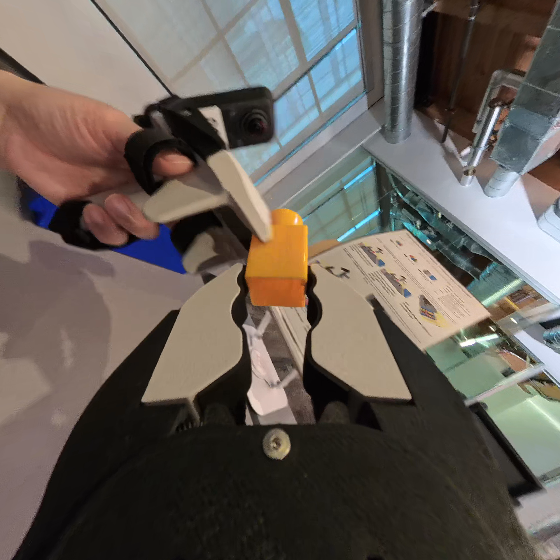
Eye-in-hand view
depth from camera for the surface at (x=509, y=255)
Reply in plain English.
From the lens, the surface at (x=509, y=255) is about 7.4 feet away.

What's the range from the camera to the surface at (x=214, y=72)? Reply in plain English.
From where the picture was taken, the surface at (x=214, y=72) is about 7.7 feet away.

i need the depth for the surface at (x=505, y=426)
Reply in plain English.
The surface at (x=505, y=426) is at a depth of 10.7 feet.

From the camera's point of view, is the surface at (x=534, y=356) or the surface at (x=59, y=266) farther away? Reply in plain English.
Out of the surface at (x=59, y=266) and the surface at (x=534, y=356), the one further from the camera is the surface at (x=534, y=356).

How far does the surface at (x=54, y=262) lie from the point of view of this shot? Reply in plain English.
From the lens, the surface at (x=54, y=262) is about 1.0 feet away.

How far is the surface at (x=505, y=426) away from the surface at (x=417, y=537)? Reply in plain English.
The surface at (x=505, y=426) and the surface at (x=417, y=537) sit about 16.0 feet from each other.

